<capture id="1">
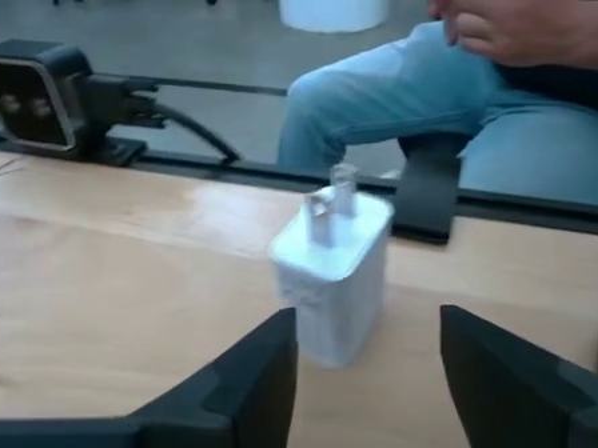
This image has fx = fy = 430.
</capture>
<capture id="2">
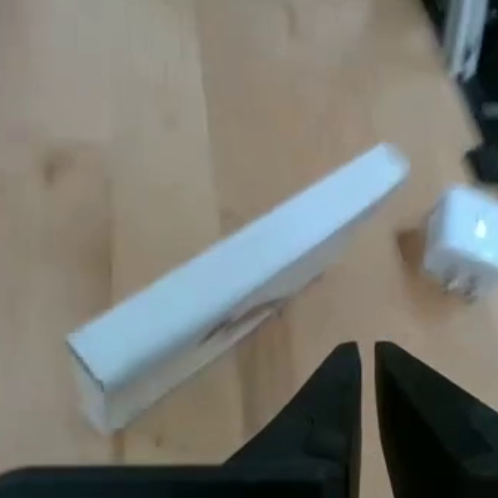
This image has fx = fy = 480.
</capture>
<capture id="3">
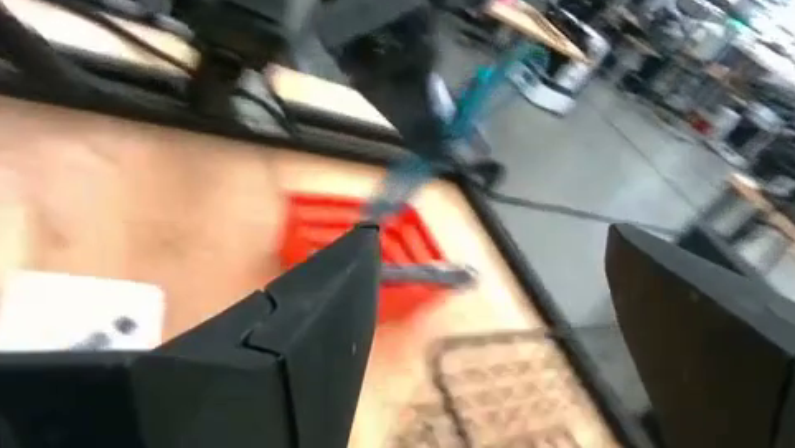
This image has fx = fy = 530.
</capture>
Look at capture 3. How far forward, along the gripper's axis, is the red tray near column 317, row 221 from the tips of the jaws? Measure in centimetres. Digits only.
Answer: 34.3
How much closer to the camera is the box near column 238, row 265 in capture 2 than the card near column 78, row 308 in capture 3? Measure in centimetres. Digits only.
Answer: 19.7
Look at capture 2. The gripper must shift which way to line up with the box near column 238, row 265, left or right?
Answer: left
